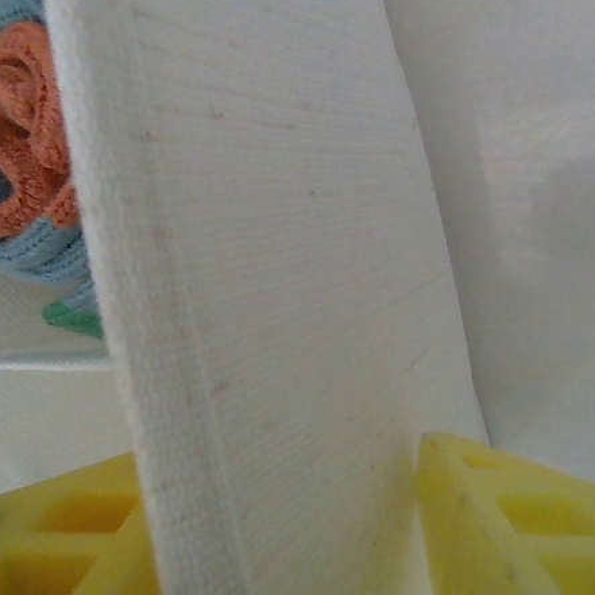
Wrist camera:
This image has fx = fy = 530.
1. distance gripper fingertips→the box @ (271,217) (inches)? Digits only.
2.0
